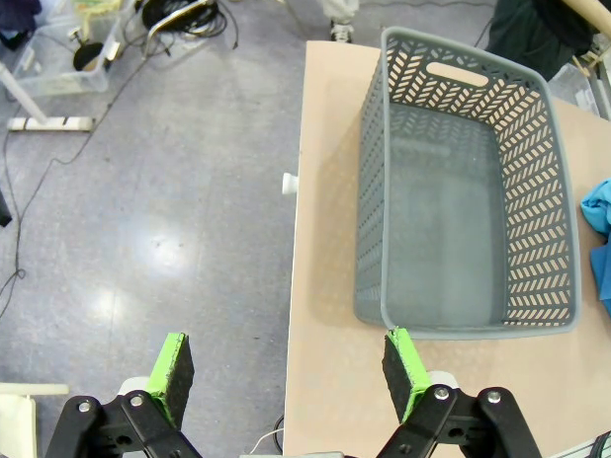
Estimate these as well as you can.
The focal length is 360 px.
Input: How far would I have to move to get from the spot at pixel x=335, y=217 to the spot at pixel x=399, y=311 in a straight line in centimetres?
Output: 12.8 cm
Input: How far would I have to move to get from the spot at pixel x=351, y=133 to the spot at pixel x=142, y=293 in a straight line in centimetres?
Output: 103.2 cm
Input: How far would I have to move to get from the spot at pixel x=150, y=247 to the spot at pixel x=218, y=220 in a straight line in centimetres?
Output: 27.0 cm
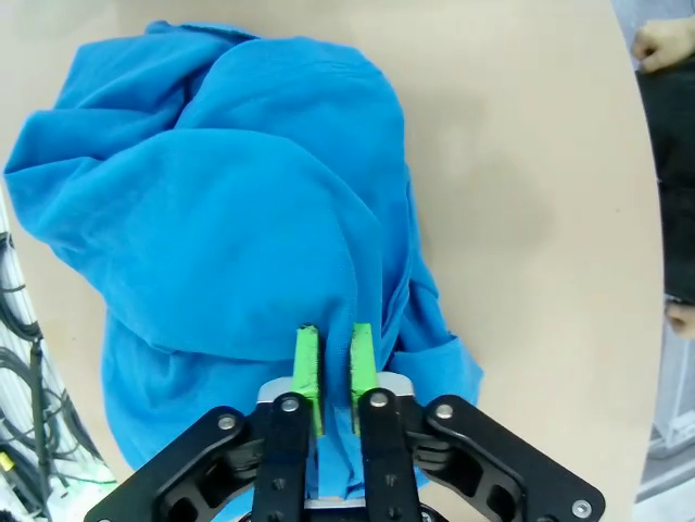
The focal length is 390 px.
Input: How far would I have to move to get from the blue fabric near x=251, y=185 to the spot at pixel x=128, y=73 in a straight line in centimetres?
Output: 11.3 cm
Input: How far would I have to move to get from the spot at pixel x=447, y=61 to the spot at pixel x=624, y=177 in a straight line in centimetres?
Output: 16.2 cm
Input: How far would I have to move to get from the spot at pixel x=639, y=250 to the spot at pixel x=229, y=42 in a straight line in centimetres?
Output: 32.5 cm
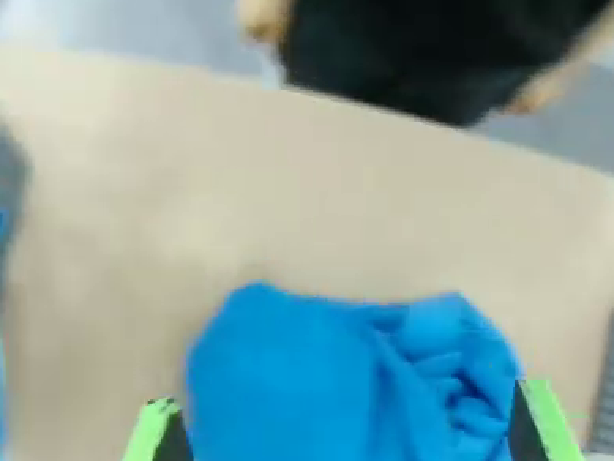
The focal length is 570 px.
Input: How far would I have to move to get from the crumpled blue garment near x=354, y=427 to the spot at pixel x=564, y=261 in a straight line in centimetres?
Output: 31.8 cm
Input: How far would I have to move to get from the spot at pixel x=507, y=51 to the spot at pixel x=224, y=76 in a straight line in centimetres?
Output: 29.2 cm
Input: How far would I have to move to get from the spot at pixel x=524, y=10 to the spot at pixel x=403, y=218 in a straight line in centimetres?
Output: 23.9 cm
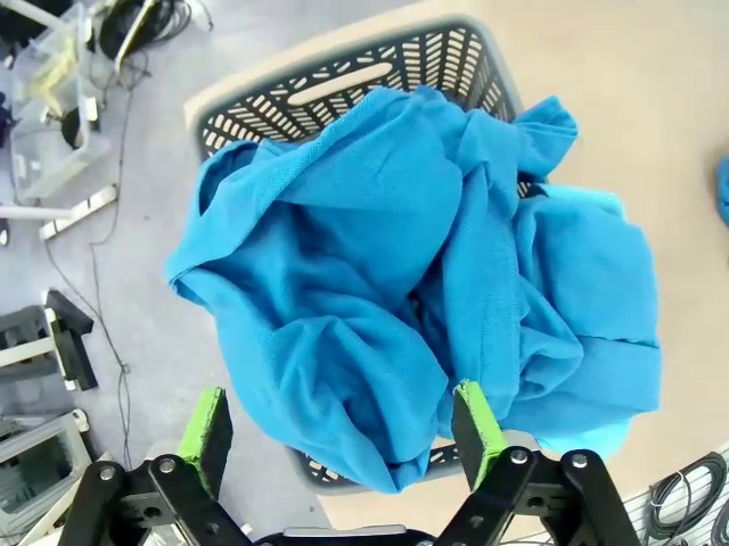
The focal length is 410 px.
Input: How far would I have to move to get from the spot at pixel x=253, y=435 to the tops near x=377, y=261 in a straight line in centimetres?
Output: 137.7 cm
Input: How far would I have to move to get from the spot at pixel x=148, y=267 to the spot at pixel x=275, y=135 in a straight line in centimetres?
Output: 126.5 cm
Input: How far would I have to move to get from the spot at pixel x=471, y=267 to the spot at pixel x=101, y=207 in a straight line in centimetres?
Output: 165.9 cm
